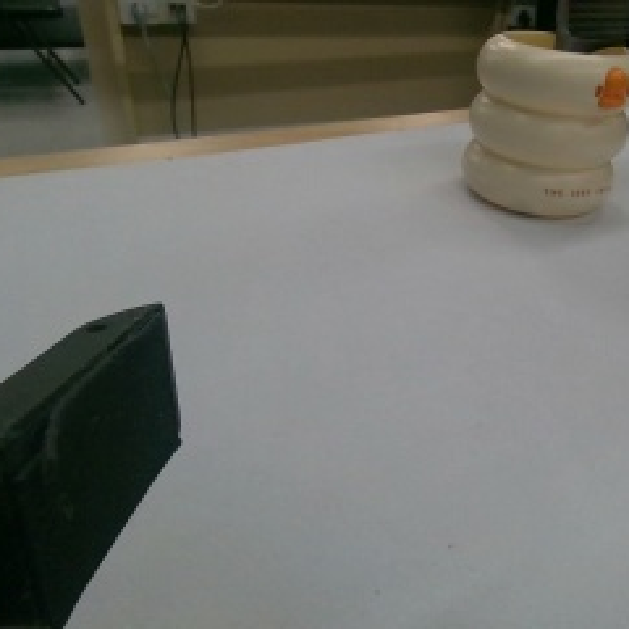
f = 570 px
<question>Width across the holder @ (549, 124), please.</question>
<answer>3.9 in.</answer>
